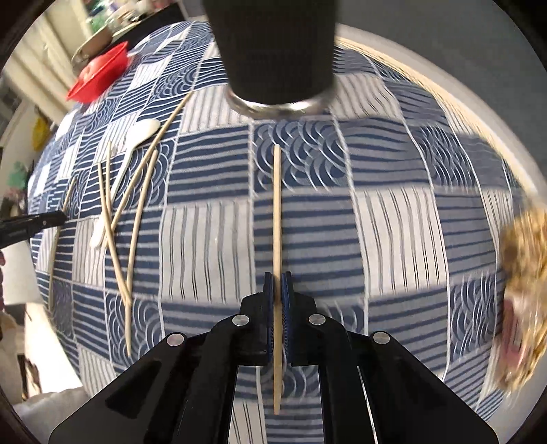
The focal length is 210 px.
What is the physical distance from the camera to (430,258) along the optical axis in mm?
123

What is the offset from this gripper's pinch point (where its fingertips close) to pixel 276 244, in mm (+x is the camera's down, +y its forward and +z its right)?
(-25, 7, 1)

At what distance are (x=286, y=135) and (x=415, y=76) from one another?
217mm

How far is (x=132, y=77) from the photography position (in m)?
0.243

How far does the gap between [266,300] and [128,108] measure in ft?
1.034

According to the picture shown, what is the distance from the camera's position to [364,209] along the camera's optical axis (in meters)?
0.139

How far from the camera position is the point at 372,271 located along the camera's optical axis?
0.127 meters

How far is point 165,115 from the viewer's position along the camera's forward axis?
0.193 metres

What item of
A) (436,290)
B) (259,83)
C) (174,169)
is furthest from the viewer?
(174,169)

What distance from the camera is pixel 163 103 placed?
201 millimetres

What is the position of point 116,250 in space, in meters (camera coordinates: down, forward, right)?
(0.022, 0.154, -0.145)

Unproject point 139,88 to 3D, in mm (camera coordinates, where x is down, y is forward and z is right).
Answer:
(-218, 226, -209)

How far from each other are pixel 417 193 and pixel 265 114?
0.476ft

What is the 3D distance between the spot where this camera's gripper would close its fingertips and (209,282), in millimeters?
46

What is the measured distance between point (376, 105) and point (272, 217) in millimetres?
154

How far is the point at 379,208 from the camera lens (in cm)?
13.8

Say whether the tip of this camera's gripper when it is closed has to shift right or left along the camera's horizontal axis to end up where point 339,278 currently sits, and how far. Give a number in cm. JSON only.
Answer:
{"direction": "right", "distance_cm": 4.2}

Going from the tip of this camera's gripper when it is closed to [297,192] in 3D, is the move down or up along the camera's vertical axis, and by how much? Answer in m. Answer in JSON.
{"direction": "up", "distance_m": 0.061}

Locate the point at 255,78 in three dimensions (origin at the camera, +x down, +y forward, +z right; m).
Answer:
(-0.117, 0.135, -0.014)

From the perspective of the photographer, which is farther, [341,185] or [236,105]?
[236,105]

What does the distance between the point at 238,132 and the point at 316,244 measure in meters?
0.116

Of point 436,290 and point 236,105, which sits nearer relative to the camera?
point 436,290

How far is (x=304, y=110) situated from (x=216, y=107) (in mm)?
89

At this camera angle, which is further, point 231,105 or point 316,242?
point 231,105

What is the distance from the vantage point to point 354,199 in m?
0.142

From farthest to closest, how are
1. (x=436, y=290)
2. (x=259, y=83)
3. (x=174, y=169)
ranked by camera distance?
(x=174, y=169) → (x=259, y=83) → (x=436, y=290)

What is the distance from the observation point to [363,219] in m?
0.137
